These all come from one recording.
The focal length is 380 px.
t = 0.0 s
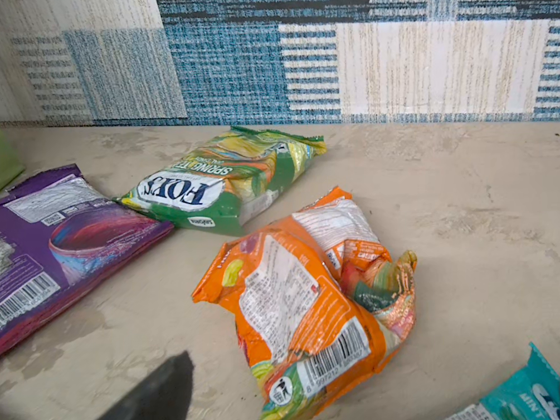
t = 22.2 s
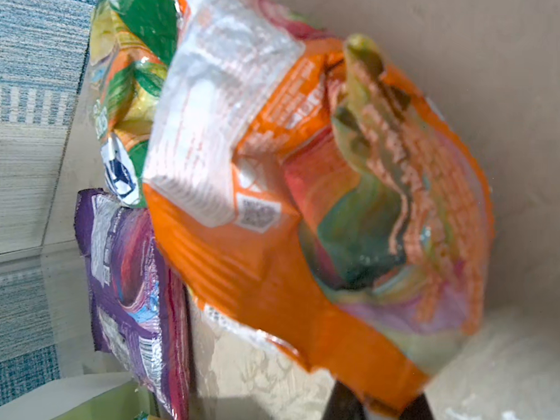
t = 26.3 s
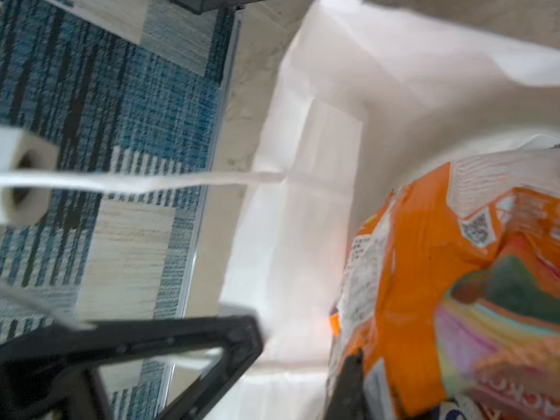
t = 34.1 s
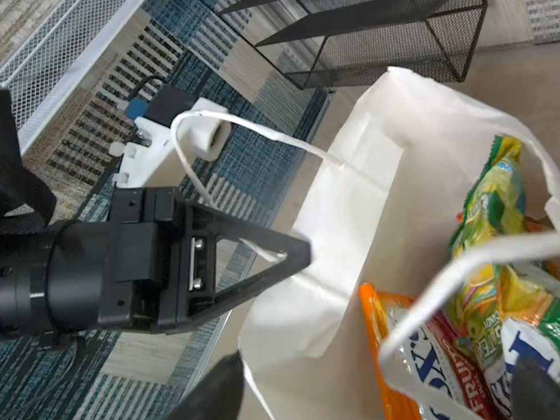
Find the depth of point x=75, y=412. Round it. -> About 67 centimetres
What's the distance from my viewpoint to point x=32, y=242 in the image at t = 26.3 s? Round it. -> About 55 centimetres
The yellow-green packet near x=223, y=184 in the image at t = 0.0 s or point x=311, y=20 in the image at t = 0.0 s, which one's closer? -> The yellow-green packet near x=223, y=184 in the image at t = 0.0 s
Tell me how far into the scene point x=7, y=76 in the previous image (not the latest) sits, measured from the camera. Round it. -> About 51 centimetres
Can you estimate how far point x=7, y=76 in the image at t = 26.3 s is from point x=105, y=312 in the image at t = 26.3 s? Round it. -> About 31 centimetres
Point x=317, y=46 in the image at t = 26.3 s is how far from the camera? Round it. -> About 15 centimetres
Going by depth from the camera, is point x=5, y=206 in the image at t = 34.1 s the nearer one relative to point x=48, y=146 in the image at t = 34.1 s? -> Yes
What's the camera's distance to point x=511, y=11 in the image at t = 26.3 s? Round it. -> About 32 centimetres
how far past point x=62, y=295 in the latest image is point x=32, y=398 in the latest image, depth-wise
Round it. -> About 41 centimetres
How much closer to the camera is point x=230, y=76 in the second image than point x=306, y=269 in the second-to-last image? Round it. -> 7 centimetres
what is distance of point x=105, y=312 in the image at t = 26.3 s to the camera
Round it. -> About 62 centimetres
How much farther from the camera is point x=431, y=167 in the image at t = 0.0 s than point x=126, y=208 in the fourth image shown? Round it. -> 14 centimetres
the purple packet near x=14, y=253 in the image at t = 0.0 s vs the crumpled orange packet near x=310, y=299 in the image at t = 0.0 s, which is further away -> The purple packet
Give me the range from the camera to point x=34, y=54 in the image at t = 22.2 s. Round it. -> About 44 centimetres
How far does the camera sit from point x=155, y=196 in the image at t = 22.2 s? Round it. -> About 12 centimetres
